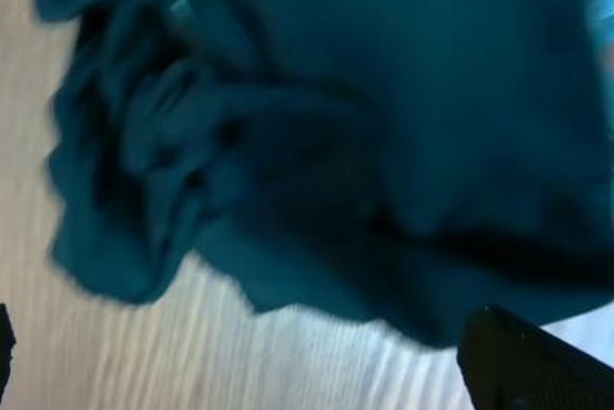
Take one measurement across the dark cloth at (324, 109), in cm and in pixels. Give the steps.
Real size ≈ 18.2 cm
Endpoints: (54, 109), (602, 109)
Size in the image = 602 − 54 = 548 px
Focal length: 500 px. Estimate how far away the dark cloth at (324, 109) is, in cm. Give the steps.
Depth = focal length × real size / size in the image = 500 × 18.2 / 548 = 16.6 cm
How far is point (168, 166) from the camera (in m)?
0.189
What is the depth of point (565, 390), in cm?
6.7
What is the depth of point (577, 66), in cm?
13.7
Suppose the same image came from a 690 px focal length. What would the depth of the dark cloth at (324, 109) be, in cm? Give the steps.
Depth = focal length × real size / size in the image = 690 × 18.2 / 548 = 22.9 cm
